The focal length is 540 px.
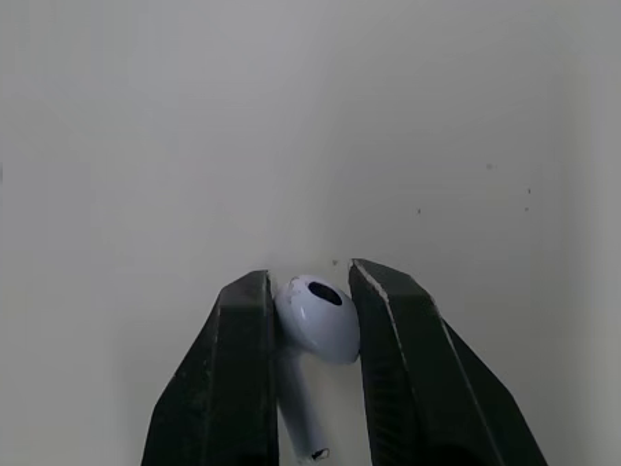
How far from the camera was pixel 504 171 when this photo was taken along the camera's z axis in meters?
0.10

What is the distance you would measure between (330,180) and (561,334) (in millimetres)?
53

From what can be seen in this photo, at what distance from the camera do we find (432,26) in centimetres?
10.0

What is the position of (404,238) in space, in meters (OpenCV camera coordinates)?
(0.017, 0.001, 0.102)

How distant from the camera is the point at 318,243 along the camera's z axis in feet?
0.33

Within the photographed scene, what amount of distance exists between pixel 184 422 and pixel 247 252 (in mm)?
42

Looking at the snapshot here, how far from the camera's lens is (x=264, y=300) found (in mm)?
83

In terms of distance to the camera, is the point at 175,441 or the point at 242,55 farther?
the point at 242,55

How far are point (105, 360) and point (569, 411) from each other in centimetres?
9.0

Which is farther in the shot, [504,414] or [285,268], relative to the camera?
[285,268]

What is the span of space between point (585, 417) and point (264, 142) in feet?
0.27

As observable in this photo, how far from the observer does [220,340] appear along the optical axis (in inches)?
2.89

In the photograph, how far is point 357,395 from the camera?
3.80 inches

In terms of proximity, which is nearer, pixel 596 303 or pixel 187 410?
pixel 187 410

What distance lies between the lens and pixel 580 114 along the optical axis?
104 mm

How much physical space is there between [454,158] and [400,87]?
0.055ft

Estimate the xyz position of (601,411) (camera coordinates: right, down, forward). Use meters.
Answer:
(0.056, 0.034, 0.107)

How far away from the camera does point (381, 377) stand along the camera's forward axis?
0.08 meters

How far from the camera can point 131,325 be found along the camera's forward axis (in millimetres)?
101

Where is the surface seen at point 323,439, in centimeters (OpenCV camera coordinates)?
(0.2, 3.7, 9.6)
